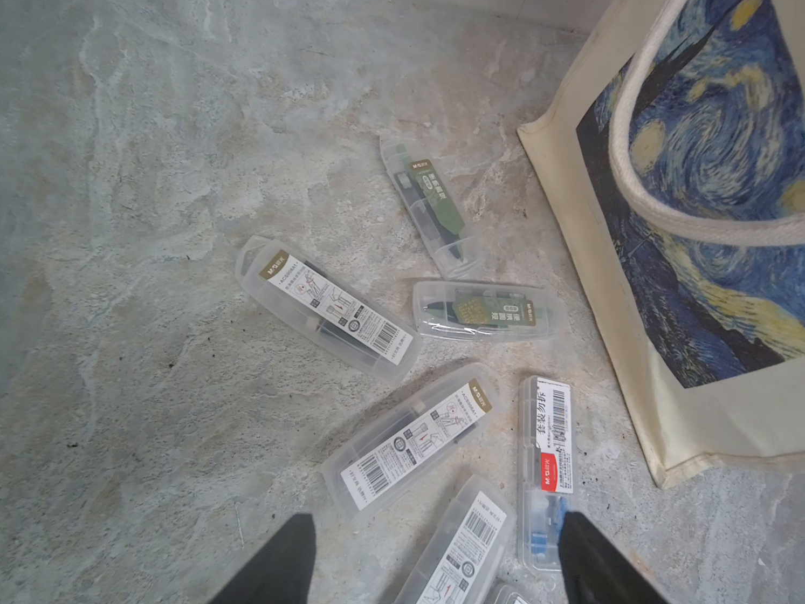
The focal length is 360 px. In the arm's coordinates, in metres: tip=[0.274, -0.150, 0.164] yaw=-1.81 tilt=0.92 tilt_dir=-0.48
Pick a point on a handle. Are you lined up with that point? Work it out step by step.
Handle: pixel (722, 225)
Going straight down, the gripper lands at: (367, 503)
Offset right in the image ≈ 0.144 m
Offset up in the image ≈ 0.119 m
Image right, in the arm's axes = (cos(yaw), sin(yaw)) = (cos(-1.81), sin(-1.81)) = (-0.237, -0.972)
Image up, in the arm's axes = (-sin(yaw), cos(yaw)) = (0.972, -0.237)
Move = offset right × image right + offset up × image up = 0.144 × (-0.237, -0.972) + 0.119 × (0.972, -0.237) = (0.082, -0.168) m
Goal = tip + move = (0.274, -0.150) + (0.082, -0.168) = (0.356, -0.318) m
Distance to move = √(0.082² + (-0.168)²) = 0.187 m
Lined up (within 0.02 m)? 0.187 ≥ 0.02, so no
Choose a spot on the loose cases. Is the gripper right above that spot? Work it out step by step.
Loose cases: pixel (324, 310)
Going straight down, the gripper lands at: (367, 503)
Offset right in the image ≈ -0.041 m
Offset up in the image ≈ 0.119 m
Image right, in the arm's axes = (cos(yaw), sin(yaw)) = (cos(-1.81), sin(-1.81)) = (-0.237, -0.972)
Image up, in the arm's axes = (-sin(yaw), cos(yaw)) = (0.972, -0.237)
Move = offset right × image right + offset up × image up = -0.041 × (-0.237, -0.972) + 0.119 × (0.972, -0.237) = (0.125, 0.012) m
Goal = tip + move = (0.274, -0.150) + (0.125, 0.012) = (0.399, -0.138) m
Distance to move = √(0.125² + 0.012²) = 0.126 m
Lined up (within 0.02 m)? 0.126 ≥ 0.02, so no
